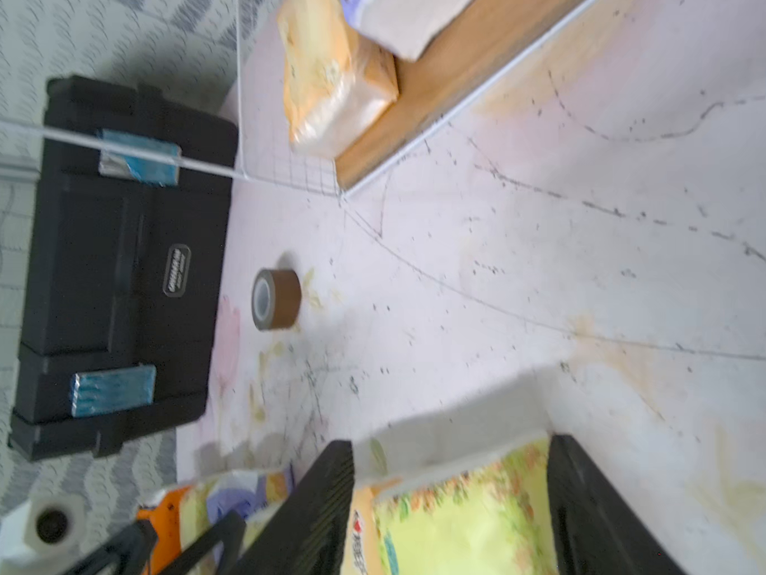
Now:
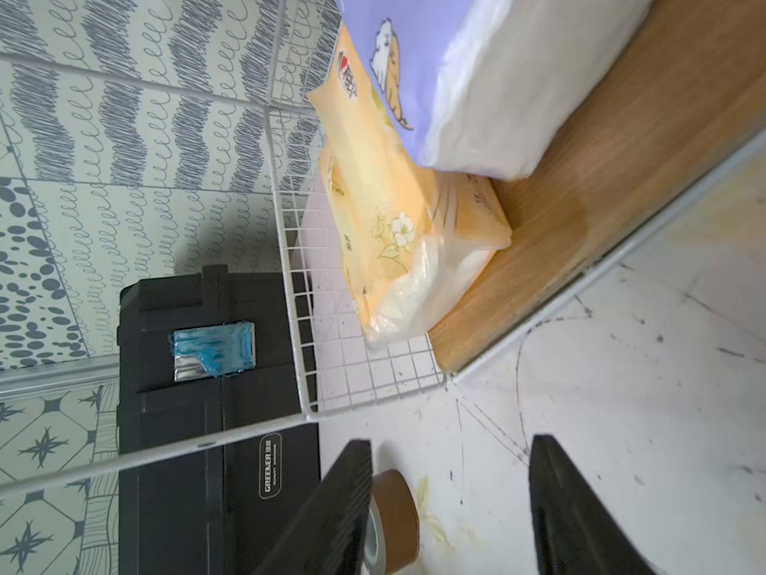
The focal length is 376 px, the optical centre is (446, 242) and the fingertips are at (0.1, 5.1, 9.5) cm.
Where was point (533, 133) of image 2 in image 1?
[417, 33]
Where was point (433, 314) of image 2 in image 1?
[341, 137]
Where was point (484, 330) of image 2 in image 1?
[371, 156]
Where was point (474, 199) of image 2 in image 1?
[380, 65]
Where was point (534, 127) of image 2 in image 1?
[418, 29]
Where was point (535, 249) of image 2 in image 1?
[408, 106]
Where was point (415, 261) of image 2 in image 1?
[336, 89]
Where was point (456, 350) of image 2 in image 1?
[351, 172]
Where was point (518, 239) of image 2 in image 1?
[401, 99]
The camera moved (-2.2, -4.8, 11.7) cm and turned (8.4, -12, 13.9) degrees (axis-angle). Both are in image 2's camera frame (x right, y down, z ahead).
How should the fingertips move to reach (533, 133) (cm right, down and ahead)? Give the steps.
Match in image 1: (417, 33)
Lens distortion: small
With the camera's turn undone = (417, 33) rotated by (-8.4, 12, -13.9) degrees = (455, 104)
Disparity in x = 455 - 533 = -78 px
Pixels from centre = 455 - 446 = 9 px
Depth = (focal length * move right - pixels from centre * move ahead) / disparity = (376 * (-2.2) - 9 * 11.7) / (-78) = (-827.2 - 105.3) / (-78) = -932.5 / (-78) = 12.0 cm
Right of the camera: about 2.8 cm
Down from the camera: about -3.2 cm
Offset = (right, down, depth) - fingertips = (2.8, -3.2, 12.0) - (0.1, 5.1, 9.5) = (2.7, -8.3, 2.5) cm
Would closing now pinch that exact spot? no
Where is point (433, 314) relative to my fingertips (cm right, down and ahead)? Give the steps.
Match in image 1: (341, 137)
Lens distortion: small, but non-square pixels can throw off triangulation
Depth: about 17.3 cm
Right of the camera: about -0.6 cm
Down from the camera: about 3.1 cm
Offset = (right, down, depth) - fingertips = (-0.6, 3.1, 17.3) - (0.1, 5.1, 9.5) = (-0.7, -2.0, 7.8) cm
Would closing now pinch that exact spot? no
